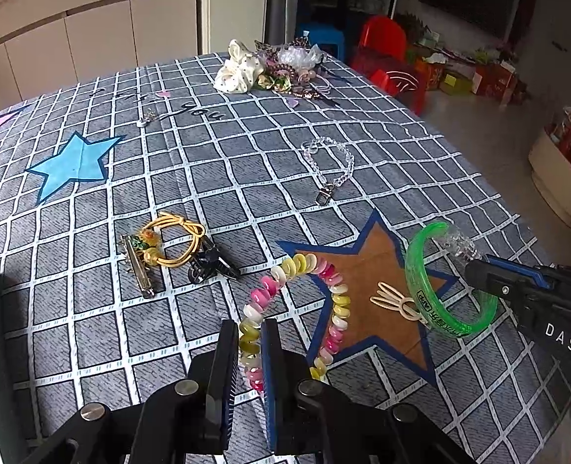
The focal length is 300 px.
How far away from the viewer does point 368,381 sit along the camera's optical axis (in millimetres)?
178

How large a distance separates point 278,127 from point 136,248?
219 mm

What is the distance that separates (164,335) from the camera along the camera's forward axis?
177 mm

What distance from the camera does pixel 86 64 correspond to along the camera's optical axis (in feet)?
3.199

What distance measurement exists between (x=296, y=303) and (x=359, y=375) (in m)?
0.067

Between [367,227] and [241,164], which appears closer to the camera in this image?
[367,227]

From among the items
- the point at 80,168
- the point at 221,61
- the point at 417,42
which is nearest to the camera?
the point at 80,168

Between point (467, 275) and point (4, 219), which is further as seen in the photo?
point (4, 219)

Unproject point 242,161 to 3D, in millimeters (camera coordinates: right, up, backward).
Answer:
(-42, 70, -294)

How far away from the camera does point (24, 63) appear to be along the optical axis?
2.561ft

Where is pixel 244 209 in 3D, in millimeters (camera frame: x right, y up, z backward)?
(-35, 19, -259)

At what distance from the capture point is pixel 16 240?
7.96 inches

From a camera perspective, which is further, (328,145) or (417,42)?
(417,42)

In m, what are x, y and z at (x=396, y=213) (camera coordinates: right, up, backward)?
(0.109, 0.018, -0.284)

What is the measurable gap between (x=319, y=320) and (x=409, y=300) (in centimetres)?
7.6

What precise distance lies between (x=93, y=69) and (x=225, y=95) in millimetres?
1098

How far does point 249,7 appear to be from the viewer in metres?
1.051

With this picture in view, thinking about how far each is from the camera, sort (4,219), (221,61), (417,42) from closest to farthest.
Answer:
(4,219)
(221,61)
(417,42)

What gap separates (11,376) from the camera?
5.13 inches

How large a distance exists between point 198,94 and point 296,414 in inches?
16.90

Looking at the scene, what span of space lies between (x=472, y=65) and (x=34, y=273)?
347.8 centimetres

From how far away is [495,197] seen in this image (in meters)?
0.342

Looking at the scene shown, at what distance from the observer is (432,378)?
0.183 metres
